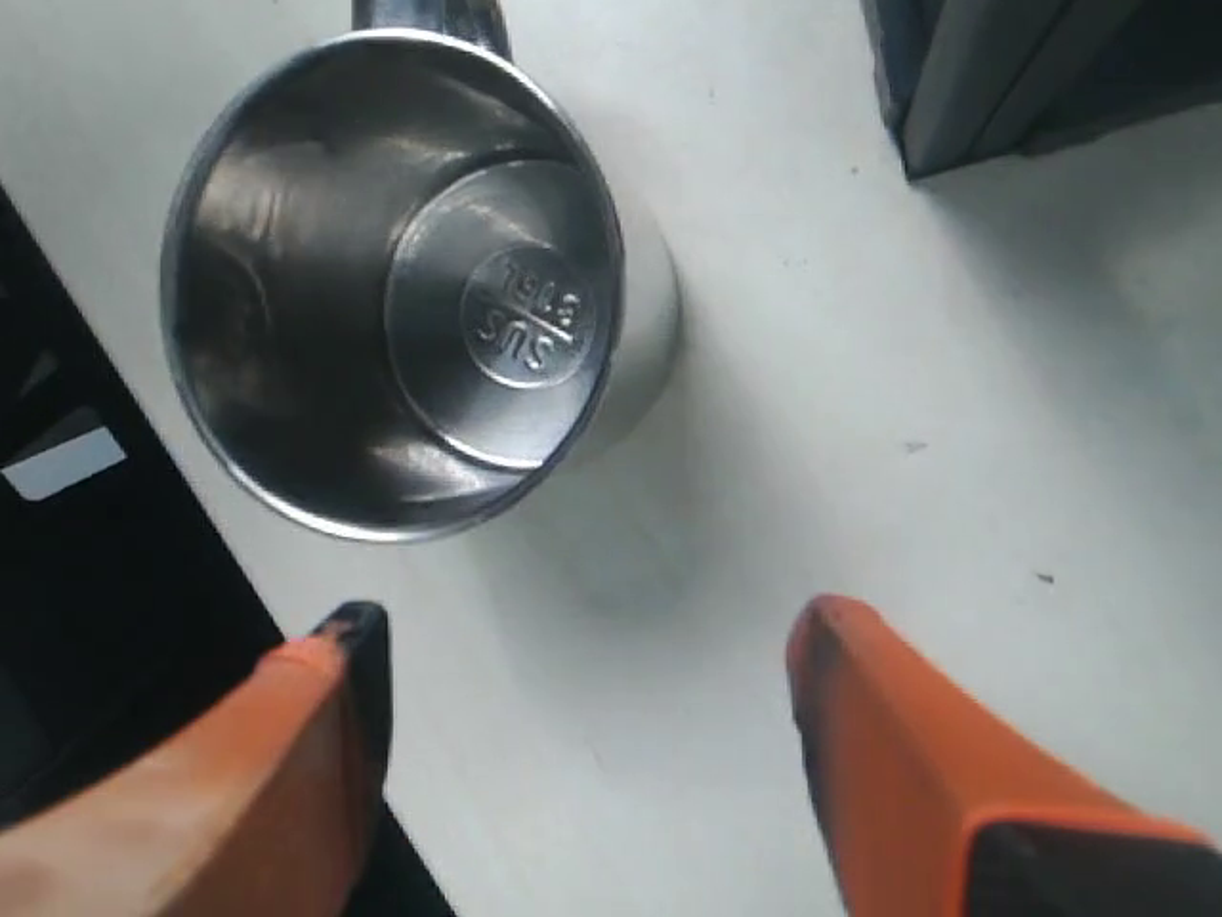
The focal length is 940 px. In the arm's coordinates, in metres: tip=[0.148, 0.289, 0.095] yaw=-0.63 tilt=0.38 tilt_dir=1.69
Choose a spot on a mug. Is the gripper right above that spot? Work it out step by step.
Mug: pixel (413, 287)
Going straight down, the gripper lands at: (711, 528)
Offset right in the image: about -0.067 m
Offset up in the image: about 0.054 m
Image right, in the arm's axes = (cos(yaw), sin(yaw)) = (cos(-0.63), sin(-0.63)) = (0.808, -0.589)
Image up, in the arm's axes = (-sin(yaw), cos(yaw)) = (0.589, 0.808)
Move = offset right * image right + offset up * image up = -0.067 * (0.808, -0.589) + 0.054 * (0.589, 0.808) = (-0.022, 0.083) m
Target = tip + move = (0.148, 0.289) + (-0.022, 0.083) = (0.126, 0.372) m
Distance to move = sqrt((-0.022)^2 + 0.083^2) = 0.086 m
Lined up (within 0.02 m)? 0.086 >= 0.02, so no
